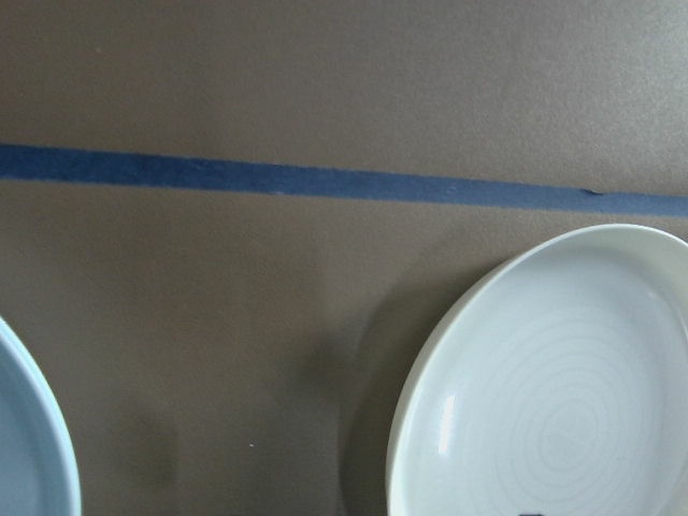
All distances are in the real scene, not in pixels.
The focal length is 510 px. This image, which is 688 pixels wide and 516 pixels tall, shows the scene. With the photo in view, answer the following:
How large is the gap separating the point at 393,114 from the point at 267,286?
0.078 metres

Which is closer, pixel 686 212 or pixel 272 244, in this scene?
pixel 272 244

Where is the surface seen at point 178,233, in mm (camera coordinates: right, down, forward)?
(-53, -11, 164)

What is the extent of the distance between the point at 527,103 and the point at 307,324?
0.125 meters

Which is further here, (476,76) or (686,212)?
(686,212)

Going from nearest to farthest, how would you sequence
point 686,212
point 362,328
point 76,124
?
point 76,124
point 362,328
point 686,212

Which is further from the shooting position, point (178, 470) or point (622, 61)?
point (622, 61)

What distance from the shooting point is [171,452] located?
0.170 meters

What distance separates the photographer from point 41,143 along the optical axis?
0.148m

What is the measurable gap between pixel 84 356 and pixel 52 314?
0.63 inches

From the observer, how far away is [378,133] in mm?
184

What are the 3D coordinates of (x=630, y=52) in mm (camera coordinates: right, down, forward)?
(125, -94, 221)

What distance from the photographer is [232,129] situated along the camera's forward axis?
0.166m

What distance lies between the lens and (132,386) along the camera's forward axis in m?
0.163

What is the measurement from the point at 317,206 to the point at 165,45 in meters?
0.070

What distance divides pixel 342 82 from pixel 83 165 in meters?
0.089

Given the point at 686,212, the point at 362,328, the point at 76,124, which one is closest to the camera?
the point at 76,124

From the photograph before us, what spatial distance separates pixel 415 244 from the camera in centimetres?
19.3

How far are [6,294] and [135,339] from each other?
38mm

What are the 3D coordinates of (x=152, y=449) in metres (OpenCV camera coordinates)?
(-0.063, 0.060, 0.167)

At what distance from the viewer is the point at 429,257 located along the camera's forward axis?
0.643 ft

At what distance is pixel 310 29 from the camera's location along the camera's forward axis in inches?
6.62

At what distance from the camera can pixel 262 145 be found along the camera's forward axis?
0.559ft
